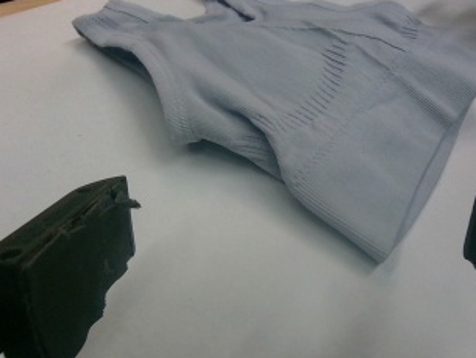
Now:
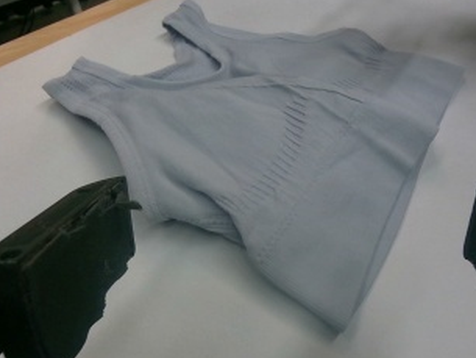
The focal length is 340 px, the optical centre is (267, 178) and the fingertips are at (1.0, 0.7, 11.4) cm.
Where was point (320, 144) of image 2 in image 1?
[360, 86]
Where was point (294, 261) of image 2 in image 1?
[331, 187]
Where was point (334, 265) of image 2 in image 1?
[373, 198]
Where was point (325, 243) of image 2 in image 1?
[364, 175]
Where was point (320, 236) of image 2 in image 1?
[359, 169]
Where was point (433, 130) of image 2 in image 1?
out of view
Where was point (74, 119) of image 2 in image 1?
[101, 56]
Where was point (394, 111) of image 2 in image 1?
[437, 63]
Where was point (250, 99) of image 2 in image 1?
[288, 39]
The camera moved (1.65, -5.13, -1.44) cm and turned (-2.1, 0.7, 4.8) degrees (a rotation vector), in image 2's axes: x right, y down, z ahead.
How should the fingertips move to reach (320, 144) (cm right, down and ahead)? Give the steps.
Same point in image 1: (360, 86)
Lens distortion: small
With the camera's turn undone = (360, 86) rotated by (2.1, -0.7, -4.8) degrees = (348, 65)
Disparity in y = 65 - 144 = -79 px
Pixels from centre = 65 - 178 = -113 px
Depth = (focal length * move down - pixels from centre * move ahead) / disparity = (340 * (-5.13) - (-113) * (-1.44)) / (-79) = (-1744.2 - 162.72) / (-79) = -1906.92 / (-79) = 24.1 cm
Right of the camera = (x - centre x) * depth / focal length = (320 - 267) * 24.1 / 340 = 3.8 cm
Down from the camera = (y - centre y) * depth / focal length = (144 - 178) * 24.1 / 340 = -2.4 cm
Offset = (right, down, depth) - fingertips = (3.8, -2.4, 24.1) - (1.0, 0.7, 11.4) = (2.8, -3.1, 12.7) cm
Is that point where the fingertips would close? no
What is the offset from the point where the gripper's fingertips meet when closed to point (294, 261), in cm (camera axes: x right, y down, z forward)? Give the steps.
Same point in image 1: (331, 187)
Lens distortion: small
With the camera's turn undone = (331, 187) rotated by (2.1, -0.7, -4.8) degrees = (327, 169)
Disparity in y = 169 - 261 = -92 px
Pixels from centre = 169 - 178 = -9 px
Depth = (focal length * move down - pixels from centre * move ahead) / disparity = (340 * (-5.13) - (-9) * (-1.44)) / (-92) = (-1744.2 - 12.96) / (-92) = -1757.16 / (-92) = 19.1 cm
Right of the camera = (x - centre x) * depth / focal length = (294 - 267) * 19.1 / 340 = 1.5 cm
Down from the camera = (y - centre y) * depth / focal length = (261 - 178) * 19.1 / 340 = 4.7 cm
Offset = (right, down, depth) - fingertips = (1.5, 4.7, 19.1) - (1.0, 0.7, 11.4) = (0.5, 4.0, 7.7) cm
Is that point where the fingertips would close? no
